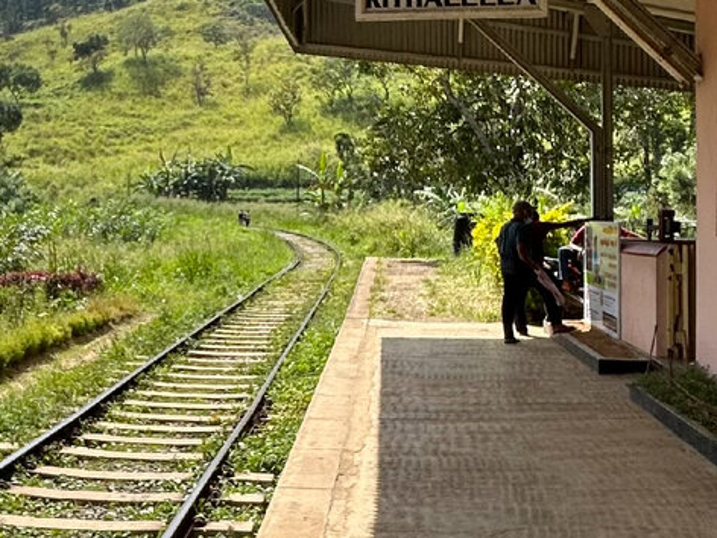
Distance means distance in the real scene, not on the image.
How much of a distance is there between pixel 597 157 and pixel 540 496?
334 inches

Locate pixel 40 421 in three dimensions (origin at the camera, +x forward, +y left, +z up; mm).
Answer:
(8633, 2781, -1333)

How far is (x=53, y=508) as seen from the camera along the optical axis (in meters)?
6.30

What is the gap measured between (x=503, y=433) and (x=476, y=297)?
8961mm

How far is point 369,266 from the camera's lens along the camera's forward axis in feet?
77.3

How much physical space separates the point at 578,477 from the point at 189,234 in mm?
26117

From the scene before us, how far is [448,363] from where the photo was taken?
34.5 feet

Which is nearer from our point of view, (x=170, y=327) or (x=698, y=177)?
(x=698, y=177)

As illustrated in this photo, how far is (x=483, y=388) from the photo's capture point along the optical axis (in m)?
9.19

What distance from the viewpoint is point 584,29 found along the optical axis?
14824mm

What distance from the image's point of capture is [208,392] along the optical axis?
9996 millimetres

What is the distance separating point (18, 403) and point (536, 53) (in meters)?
9.09

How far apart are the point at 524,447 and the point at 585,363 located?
142 inches

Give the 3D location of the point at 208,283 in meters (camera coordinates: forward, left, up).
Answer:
(21.15, 3.19, -0.30)

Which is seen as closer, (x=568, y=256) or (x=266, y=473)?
(x=266, y=473)

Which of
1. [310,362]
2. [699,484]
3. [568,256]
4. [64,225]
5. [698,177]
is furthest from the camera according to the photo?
[64,225]

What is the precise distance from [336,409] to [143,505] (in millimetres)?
2300

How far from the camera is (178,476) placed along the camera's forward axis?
277 inches

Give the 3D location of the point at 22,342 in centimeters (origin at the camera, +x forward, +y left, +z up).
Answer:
(1265, 433, -95)

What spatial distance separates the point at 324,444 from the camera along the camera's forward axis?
7162 millimetres

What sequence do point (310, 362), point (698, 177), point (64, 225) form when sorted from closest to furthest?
point (698, 177)
point (310, 362)
point (64, 225)

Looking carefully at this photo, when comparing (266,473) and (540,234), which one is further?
(540,234)

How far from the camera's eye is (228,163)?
211ft
